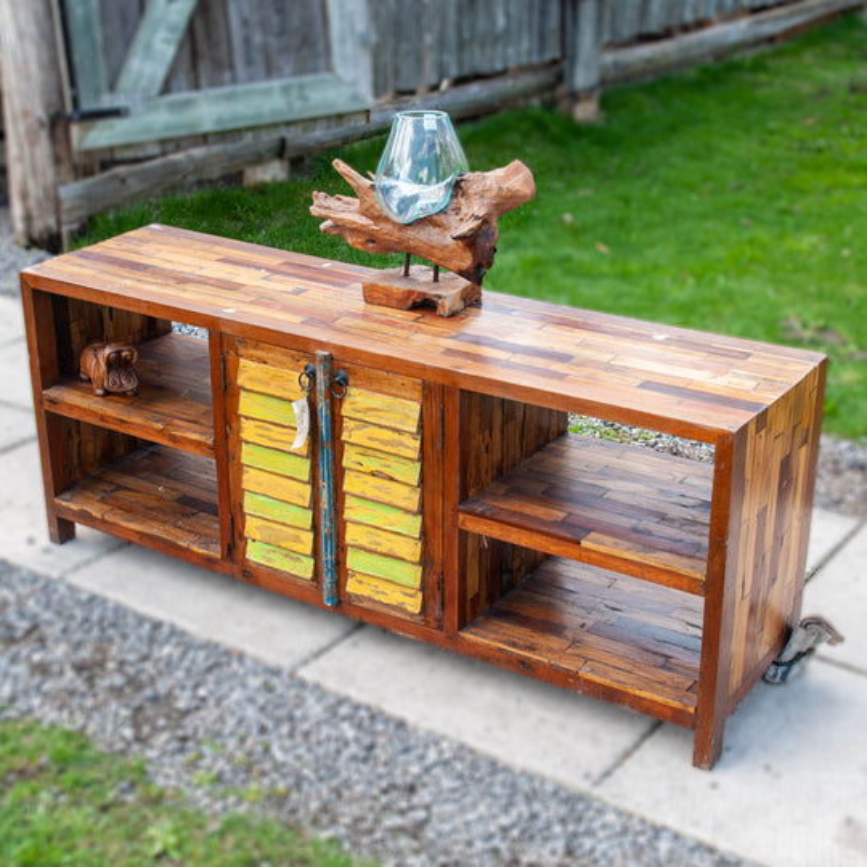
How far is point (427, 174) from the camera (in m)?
3.512
